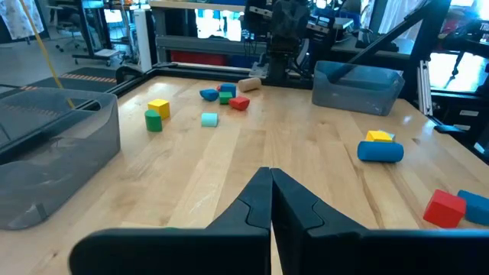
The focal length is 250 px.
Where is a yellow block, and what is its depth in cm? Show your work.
Pixel: (376, 136)
Opposite edges: (367, 135), (390, 136)
Span in pixels = sqrt((390 - 367)**2 + (136 - 135)**2) = 23 px
Actual span ~ 3.5 cm
Depth = focal length * actual span / span in pixels = 250 * 3.5 / 23 = 38.0 cm
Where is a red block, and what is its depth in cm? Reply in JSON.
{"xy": [447, 205], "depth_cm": 26.7}
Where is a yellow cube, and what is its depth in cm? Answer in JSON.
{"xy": [158, 105], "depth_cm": 44.9}
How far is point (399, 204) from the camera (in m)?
0.302
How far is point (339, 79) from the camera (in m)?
0.671
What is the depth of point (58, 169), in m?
0.267
